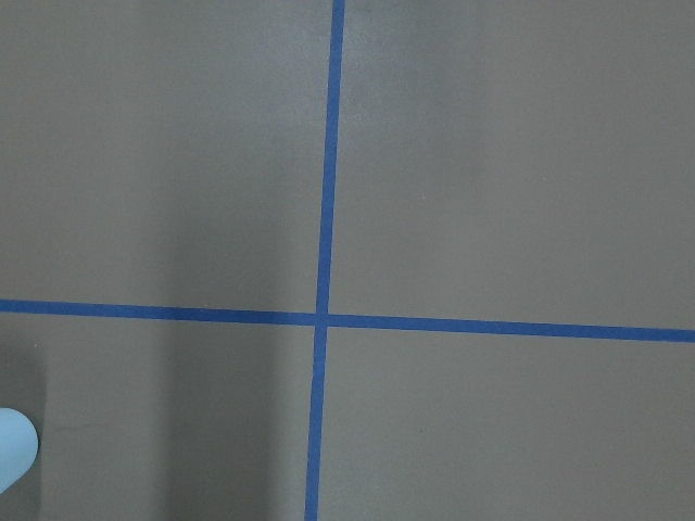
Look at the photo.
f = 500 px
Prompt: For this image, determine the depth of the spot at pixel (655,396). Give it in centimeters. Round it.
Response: Approximately 40cm

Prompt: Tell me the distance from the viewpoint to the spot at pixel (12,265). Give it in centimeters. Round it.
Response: Approximately 40cm

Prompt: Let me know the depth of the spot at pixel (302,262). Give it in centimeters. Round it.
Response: Approximately 41cm

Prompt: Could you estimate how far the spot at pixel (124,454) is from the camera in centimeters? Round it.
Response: Approximately 39cm

